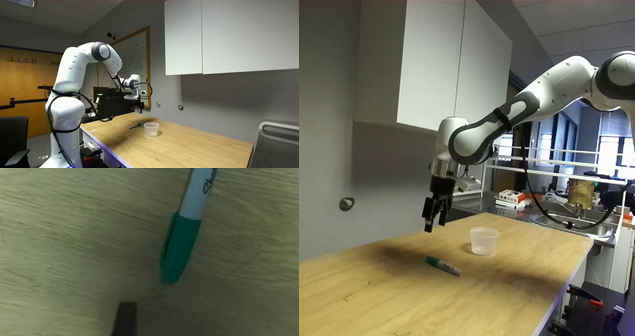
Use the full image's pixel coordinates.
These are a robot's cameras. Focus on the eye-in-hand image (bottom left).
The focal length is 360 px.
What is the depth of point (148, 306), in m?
0.309
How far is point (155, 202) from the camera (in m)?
0.272
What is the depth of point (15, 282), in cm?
29.6
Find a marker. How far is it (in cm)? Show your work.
Location: (192, 200)
Edge pixels: (183, 190), (207, 198)
Span in the image = √((207 − 183)² + (198 − 190)²) = 25 px
Real span ≈ 1.8 cm
Distance from the camera = focal length × real span ÷ span in the image = 360 × 1.8 ÷ 25 = 25.9 cm
